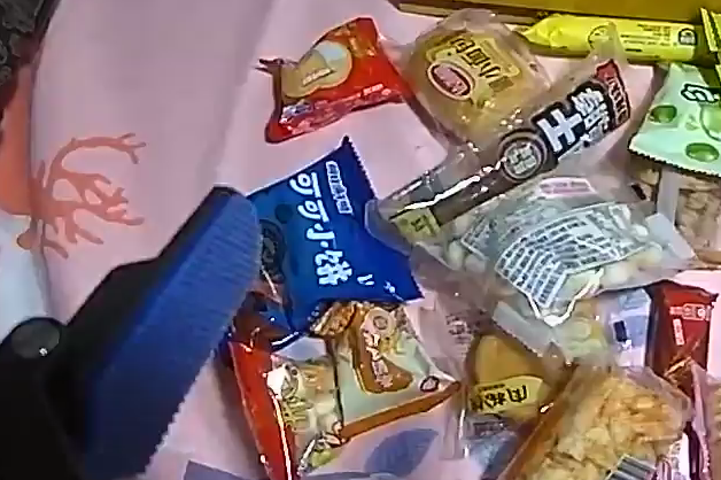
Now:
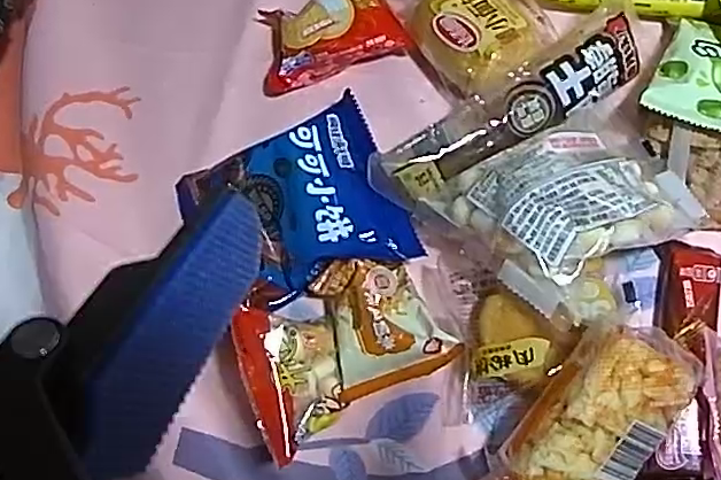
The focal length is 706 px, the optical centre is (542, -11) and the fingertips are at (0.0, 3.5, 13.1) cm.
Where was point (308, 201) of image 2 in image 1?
[308, 246]
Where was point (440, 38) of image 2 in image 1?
[435, 86]
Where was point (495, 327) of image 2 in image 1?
[490, 366]
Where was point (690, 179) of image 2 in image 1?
[679, 221]
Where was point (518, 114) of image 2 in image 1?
[510, 160]
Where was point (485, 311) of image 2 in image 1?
[480, 351]
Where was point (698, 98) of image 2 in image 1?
[687, 141]
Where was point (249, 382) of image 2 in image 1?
[253, 419]
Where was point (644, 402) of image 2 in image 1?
[633, 437]
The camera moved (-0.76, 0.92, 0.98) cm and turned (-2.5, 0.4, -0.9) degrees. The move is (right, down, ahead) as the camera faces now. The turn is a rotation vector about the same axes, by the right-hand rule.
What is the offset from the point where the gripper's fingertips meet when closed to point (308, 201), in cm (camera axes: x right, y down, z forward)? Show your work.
Same point in image 1: (308, 246)
Lens distortion: too large to triangulate
Estimated depth ≈ 29.4 cm
Right of the camera ≈ -10.5 cm
Down from the camera ≈ 9.5 cm
From the fingertips = (right, down, depth) − fingertips = (-10.5, 9.5, 29.4) − (0.0, 3.5, 13.1) = (-10.5, 6.0, 16.3) cm
Between the fingers? no
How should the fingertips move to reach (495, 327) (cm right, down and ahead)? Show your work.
Same point in image 1: (490, 366)
Lens distortion: too large to triangulate
Estimated depth ≈ 27.5 cm
Right of the camera ≈ -2.0 cm
Down from the camera ≈ 14.4 cm
From the fingertips = (right, down, depth) − fingertips = (-2.0, 14.4, 27.5) − (0.0, 3.5, 13.1) = (-2.0, 10.9, 14.4) cm
Between the fingers? no
